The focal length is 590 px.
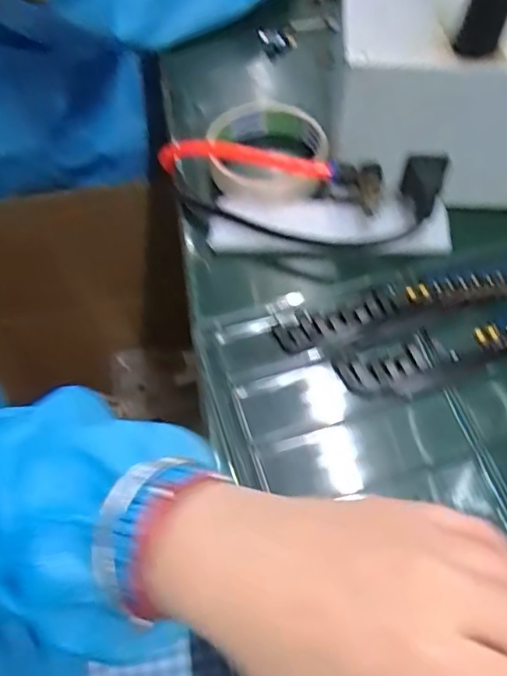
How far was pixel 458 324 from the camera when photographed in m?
0.365

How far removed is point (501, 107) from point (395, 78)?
0.067m

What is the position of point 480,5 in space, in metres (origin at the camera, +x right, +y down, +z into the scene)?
(0.122, -0.172, 0.325)

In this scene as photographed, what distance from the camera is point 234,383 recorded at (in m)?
0.353

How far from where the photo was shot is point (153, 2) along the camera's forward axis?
52.2 cm

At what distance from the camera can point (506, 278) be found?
0.382 meters

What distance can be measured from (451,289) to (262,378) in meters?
0.138

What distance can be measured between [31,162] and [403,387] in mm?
513

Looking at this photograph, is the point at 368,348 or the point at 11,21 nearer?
the point at 368,348

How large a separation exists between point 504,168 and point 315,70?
0.194 metres

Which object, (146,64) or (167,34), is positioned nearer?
(167,34)

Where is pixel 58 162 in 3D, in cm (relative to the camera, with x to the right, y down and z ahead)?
(-20.4, -18.1, 67.8)

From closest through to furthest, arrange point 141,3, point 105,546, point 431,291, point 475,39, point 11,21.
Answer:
point 105,546, point 475,39, point 431,291, point 141,3, point 11,21

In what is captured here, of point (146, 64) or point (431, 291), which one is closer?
point (431, 291)

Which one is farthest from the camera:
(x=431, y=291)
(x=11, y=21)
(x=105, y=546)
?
(x=11, y=21)

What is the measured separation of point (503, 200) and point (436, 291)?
0.093 m

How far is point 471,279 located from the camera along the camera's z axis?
0.382 m

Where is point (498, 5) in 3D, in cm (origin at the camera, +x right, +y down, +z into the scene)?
(13.2, -17.3, 32.5)

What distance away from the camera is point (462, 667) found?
151 mm

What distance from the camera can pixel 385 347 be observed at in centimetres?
35.8

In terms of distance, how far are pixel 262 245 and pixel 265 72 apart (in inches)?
7.74

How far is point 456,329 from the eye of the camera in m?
0.364

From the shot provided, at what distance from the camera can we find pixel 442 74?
1.105ft
